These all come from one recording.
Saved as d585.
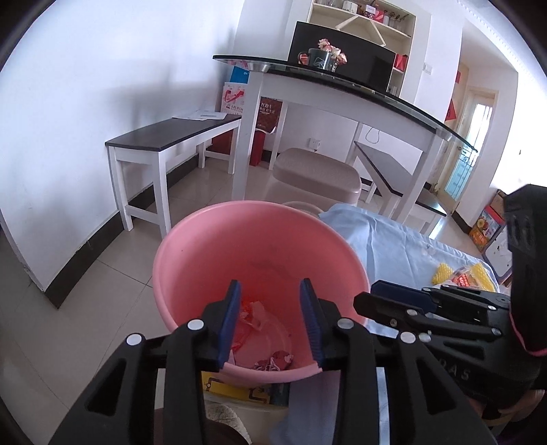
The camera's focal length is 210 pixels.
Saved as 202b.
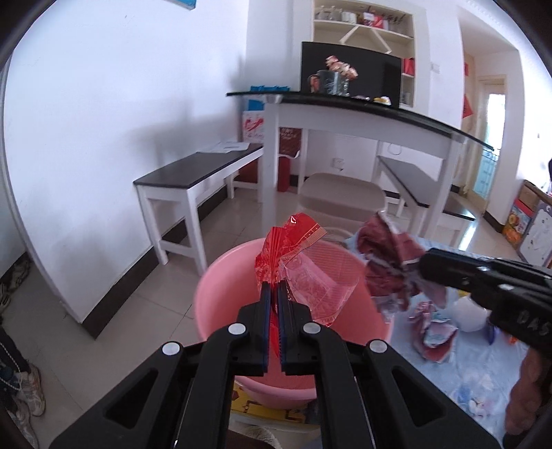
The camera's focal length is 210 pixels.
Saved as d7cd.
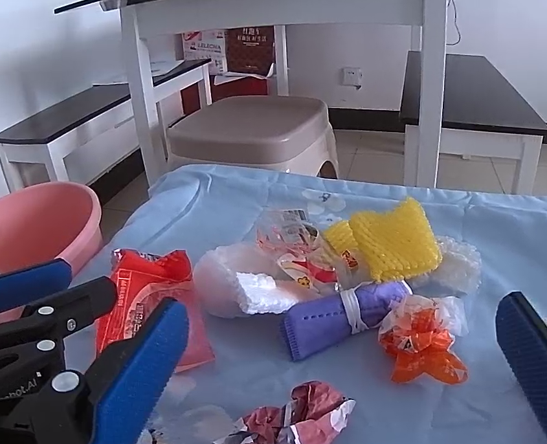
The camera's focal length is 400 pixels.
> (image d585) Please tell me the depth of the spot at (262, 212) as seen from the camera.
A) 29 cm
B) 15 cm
A
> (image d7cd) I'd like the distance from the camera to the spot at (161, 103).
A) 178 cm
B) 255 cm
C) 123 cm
A
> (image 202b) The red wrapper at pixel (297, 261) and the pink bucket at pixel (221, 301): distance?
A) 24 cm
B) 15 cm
B
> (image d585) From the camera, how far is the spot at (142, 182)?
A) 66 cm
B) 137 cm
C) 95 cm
C
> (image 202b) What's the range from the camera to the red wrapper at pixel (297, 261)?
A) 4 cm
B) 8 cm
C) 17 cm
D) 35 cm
C
